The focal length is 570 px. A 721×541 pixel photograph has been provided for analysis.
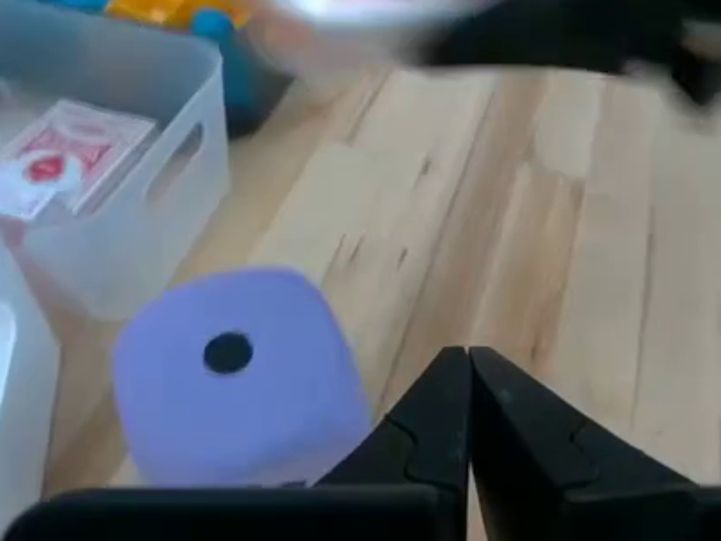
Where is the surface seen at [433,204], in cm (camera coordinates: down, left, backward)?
(-4.1, -4.6, -35.5)

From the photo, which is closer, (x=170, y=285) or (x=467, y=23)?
(x=467, y=23)

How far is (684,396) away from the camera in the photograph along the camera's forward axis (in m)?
0.275

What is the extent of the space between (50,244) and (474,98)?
29.2cm

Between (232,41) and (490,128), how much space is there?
17.7 centimetres

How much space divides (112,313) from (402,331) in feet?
0.494

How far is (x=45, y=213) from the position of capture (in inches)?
10.00

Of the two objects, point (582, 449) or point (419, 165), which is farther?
point (419, 165)

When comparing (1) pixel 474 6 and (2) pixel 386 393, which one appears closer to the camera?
(1) pixel 474 6

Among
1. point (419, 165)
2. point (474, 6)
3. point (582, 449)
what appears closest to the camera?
point (582, 449)

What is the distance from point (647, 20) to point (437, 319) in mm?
177

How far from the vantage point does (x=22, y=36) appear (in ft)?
1.186

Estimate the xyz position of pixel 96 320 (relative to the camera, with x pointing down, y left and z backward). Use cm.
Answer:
(2.6, 13.5, -31.0)

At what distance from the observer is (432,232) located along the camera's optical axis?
1.121 ft

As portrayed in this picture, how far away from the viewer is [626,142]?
15.30 inches

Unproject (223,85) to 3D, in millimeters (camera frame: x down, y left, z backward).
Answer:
(-111, 81, -356)

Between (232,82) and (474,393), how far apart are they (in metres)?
0.315

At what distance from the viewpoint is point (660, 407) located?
0.892ft

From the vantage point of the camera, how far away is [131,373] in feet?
0.660

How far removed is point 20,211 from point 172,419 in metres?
0.126

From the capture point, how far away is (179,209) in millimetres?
326

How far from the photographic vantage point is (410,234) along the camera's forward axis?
0.341 m

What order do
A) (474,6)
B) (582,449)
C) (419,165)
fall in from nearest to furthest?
(582,449) → (474,6) → (419,165)
